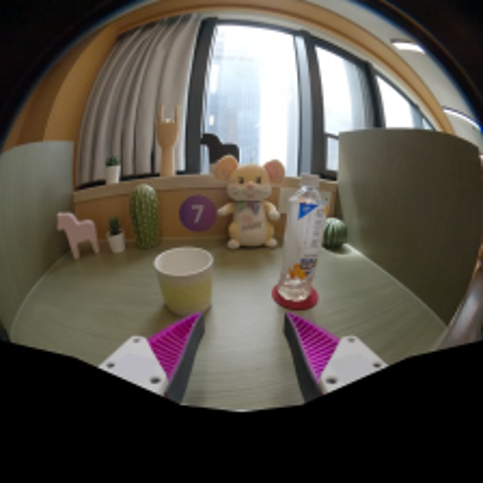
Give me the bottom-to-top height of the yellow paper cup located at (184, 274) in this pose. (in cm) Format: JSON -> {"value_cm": 8.6}
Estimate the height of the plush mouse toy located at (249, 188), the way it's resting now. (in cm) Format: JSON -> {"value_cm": 23.2}
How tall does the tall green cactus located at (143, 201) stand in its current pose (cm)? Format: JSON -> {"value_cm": 17.3}
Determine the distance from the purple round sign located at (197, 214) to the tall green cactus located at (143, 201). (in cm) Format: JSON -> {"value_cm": 17.9}
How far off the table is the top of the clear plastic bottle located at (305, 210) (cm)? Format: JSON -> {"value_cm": 20.5}
